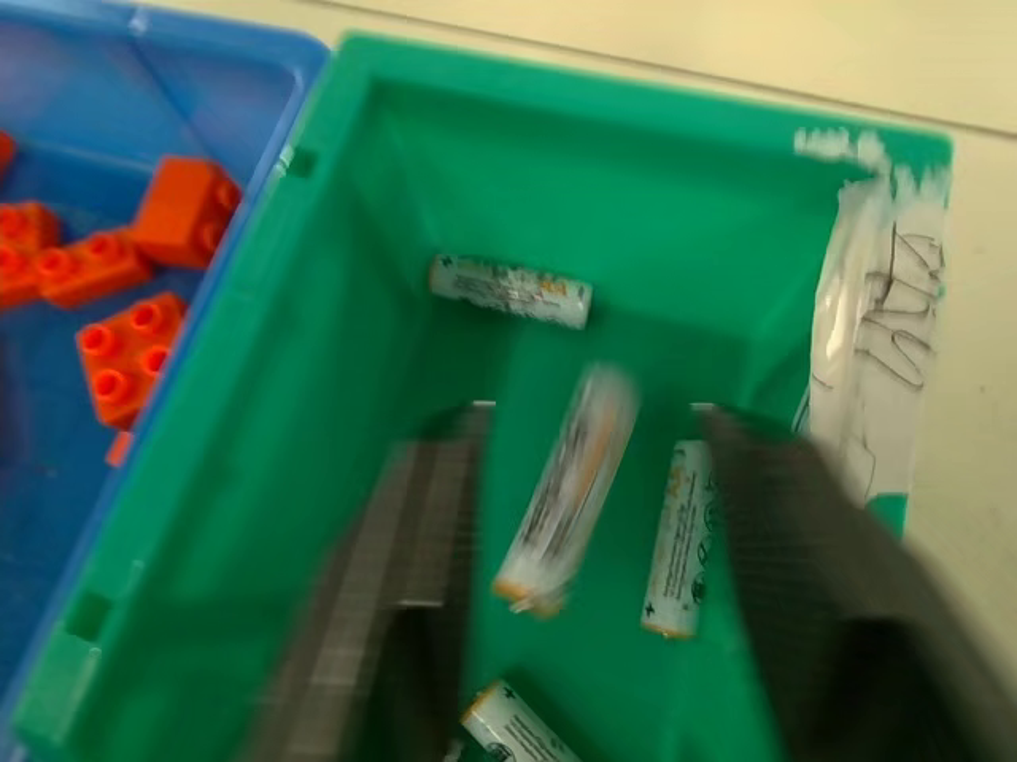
Distance of the blurred battery at [564, 483] from the lens, in mm? -> 162
Can I get the width of the blurred battery at [564, 483], in mm? -> 18
